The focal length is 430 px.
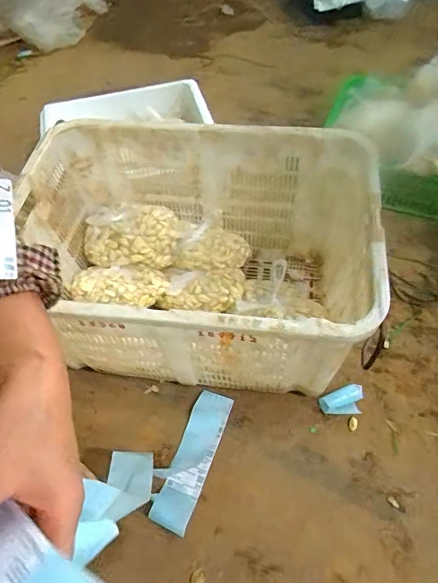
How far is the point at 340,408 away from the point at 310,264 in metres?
0.384

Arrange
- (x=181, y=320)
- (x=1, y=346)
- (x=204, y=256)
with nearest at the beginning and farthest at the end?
1. (x=1, y=346)
2. (x=181, y=320)
3. (x=204, y=256)

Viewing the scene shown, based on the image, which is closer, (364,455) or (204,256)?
(364,455)

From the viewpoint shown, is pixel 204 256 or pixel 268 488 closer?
pixel 268 488

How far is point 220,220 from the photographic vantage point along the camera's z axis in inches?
44.11

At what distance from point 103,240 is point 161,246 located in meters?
0.144

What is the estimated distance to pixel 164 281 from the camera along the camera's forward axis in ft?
3.393

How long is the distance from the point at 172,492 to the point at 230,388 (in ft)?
0.785

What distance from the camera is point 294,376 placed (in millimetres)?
804

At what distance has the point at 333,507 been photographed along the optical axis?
0.812m

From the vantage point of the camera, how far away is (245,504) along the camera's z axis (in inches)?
32.02

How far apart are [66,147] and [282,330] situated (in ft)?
2.190

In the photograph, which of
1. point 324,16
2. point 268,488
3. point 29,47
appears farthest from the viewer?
point 324,16

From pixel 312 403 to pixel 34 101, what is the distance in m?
2.157

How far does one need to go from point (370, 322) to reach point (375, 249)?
138 millimetres

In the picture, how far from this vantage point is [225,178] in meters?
1.013

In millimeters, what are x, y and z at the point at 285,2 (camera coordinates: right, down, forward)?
(365, -1597, 2346)

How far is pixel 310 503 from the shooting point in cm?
81.6

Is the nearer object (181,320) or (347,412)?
(181,320)

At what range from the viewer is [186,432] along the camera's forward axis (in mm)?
886

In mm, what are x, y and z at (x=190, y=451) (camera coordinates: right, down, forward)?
(-59, 327, 869)

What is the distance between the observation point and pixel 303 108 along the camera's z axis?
167.2 centimetres

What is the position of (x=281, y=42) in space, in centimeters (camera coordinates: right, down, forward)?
(30.9, -122.6, 209.1)
